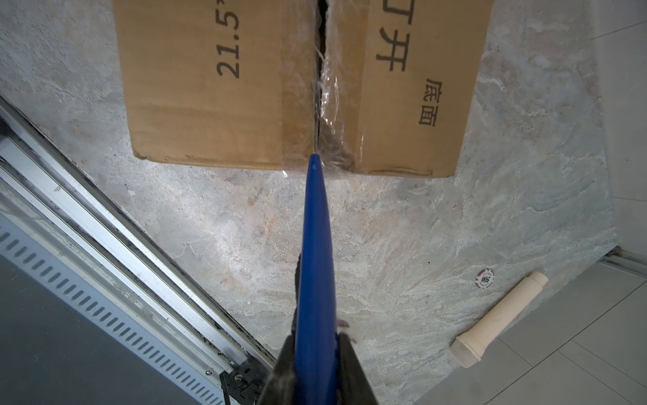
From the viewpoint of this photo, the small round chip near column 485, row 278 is 45 centimeters away.
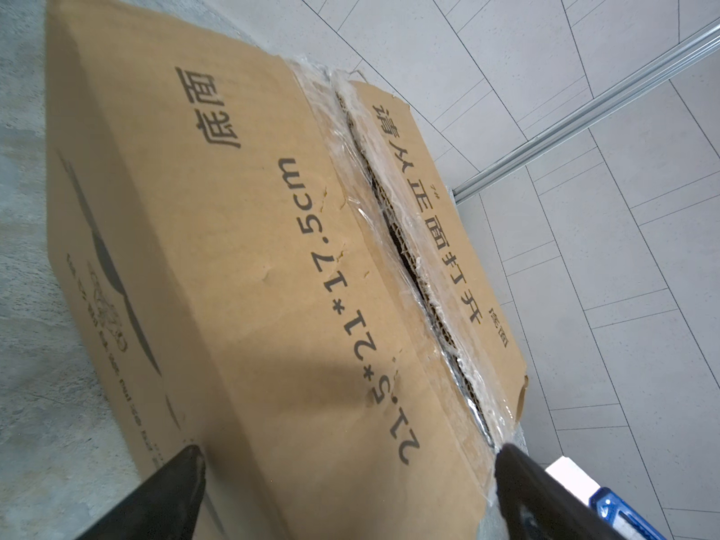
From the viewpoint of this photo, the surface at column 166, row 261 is 8 centimeters away.
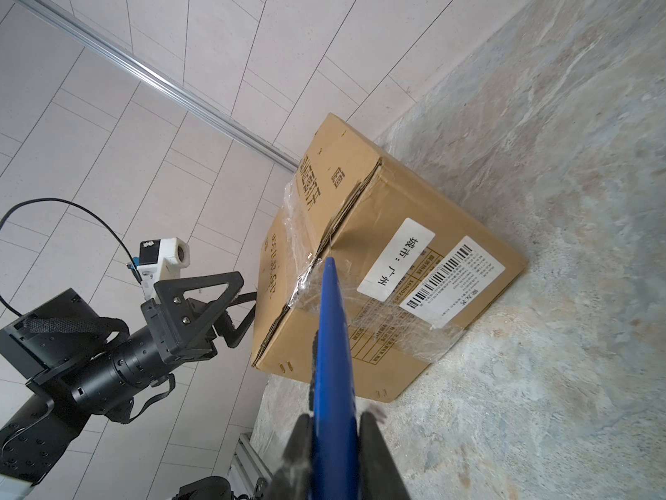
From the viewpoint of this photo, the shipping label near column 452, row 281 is 24 centimeters away.
